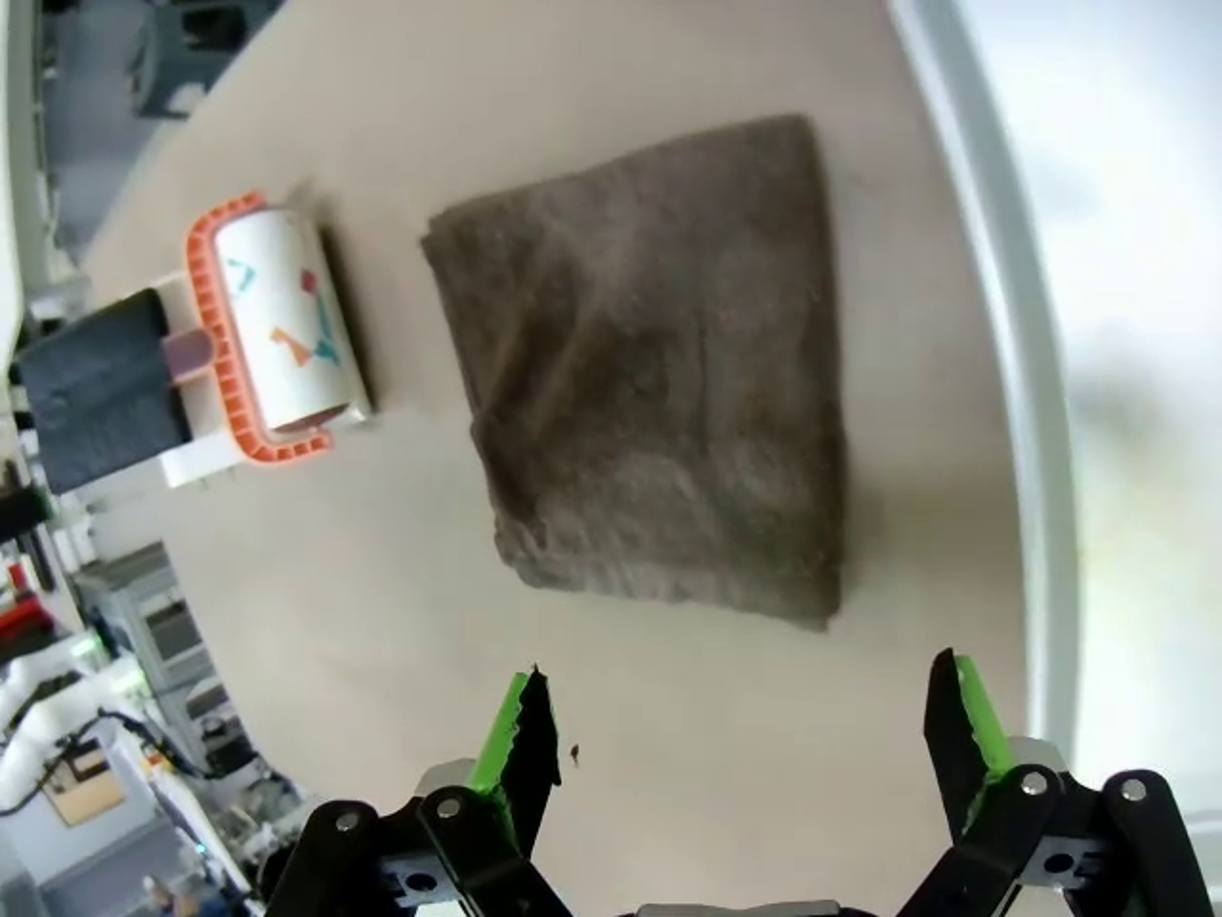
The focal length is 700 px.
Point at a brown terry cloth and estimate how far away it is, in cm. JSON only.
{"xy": [638, 304], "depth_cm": 22.3}
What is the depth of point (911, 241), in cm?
17.8
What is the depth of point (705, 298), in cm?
21.0
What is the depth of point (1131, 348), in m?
0.150
